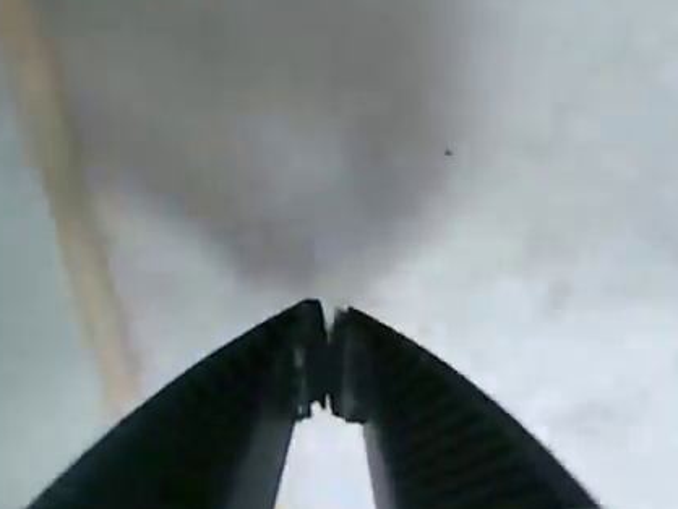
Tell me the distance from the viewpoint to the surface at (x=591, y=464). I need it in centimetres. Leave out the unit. 15.3
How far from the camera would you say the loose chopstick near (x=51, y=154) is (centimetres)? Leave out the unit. 13.4
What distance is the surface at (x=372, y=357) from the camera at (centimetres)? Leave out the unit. 12.1
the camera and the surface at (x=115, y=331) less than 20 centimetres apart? Yes
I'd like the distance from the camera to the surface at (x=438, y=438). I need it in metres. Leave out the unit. 0.102
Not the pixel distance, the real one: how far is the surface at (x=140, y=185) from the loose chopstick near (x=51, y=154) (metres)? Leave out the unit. 0.017
